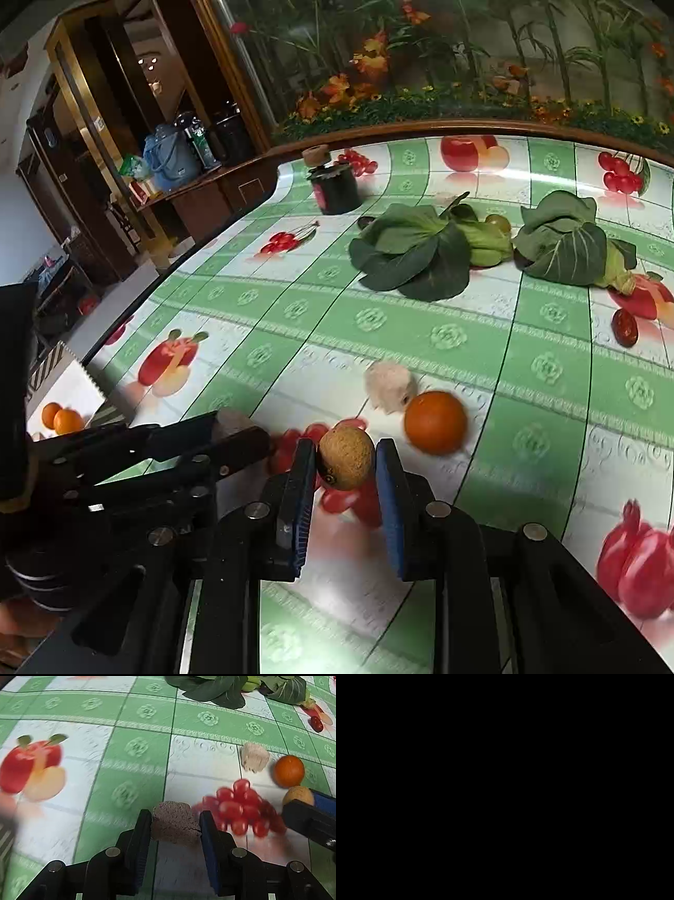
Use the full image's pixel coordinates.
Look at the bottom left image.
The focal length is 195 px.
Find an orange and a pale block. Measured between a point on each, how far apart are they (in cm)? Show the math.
Orange: at (289, 771), depth ≈ 15.3 cm
Pale block: at (254, 757), depth ≈ 16.6 cm
Difference in the image plane ≈ 3.3 cm
Depth difference = 16.6 - 15.3 = 1.3 cm
Distance = sqrt(difference in the image plane^2 + depth difference^2) = sqrt(3.3^2 + 1.3^2) = 3.5 cm
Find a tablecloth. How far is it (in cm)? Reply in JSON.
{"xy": [126, 740], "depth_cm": 18.1}
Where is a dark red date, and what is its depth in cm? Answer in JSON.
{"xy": [317, 724], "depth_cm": 23.5}
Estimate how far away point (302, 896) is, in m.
0.05
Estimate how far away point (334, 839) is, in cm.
7.2
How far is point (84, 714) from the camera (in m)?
0.20
